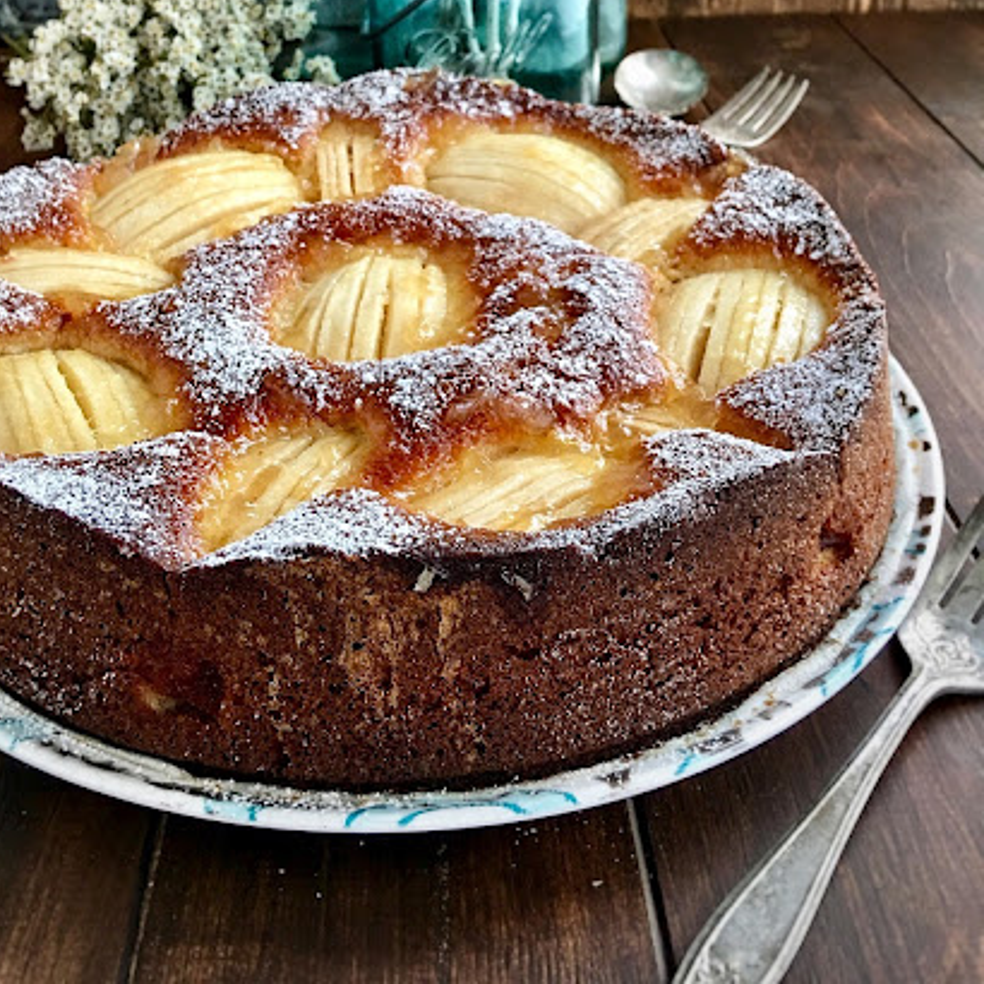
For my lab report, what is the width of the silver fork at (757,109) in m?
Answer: 0.023 metres
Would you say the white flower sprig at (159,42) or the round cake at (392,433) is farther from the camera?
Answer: the white flower sprig
